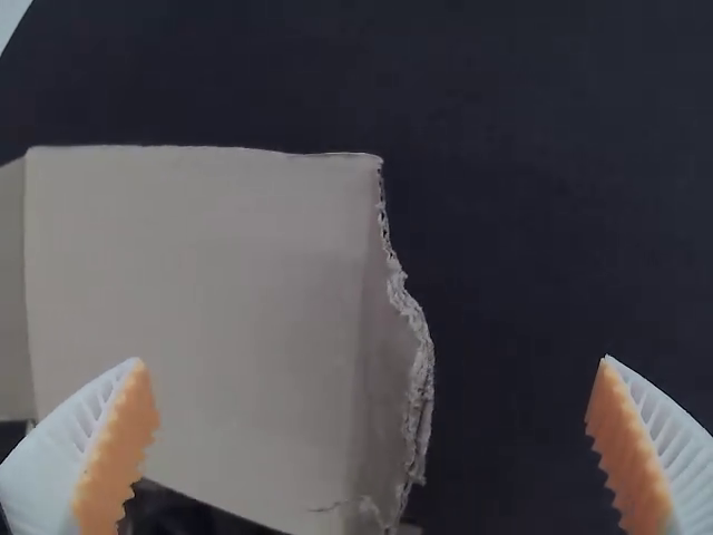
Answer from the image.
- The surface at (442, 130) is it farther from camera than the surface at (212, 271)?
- yes
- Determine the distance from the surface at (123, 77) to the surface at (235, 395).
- approximately 36 centimeters
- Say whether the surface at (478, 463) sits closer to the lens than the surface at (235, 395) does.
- no
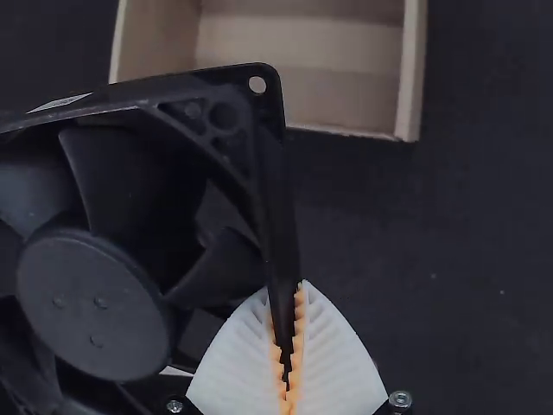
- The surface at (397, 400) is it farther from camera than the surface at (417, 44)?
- no
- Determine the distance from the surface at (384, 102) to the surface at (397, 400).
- approximately 23 centimeters
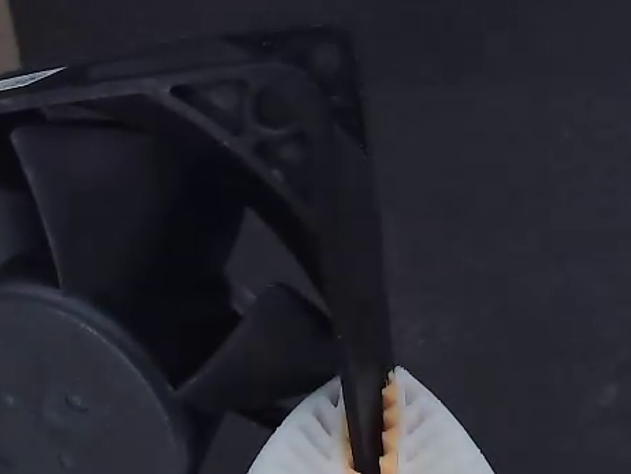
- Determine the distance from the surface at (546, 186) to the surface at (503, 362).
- approximately 7 centimeters
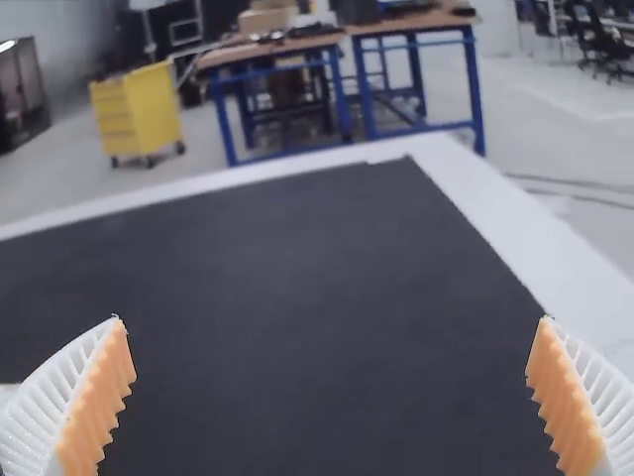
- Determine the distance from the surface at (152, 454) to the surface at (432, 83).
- approximately 558 centimeters
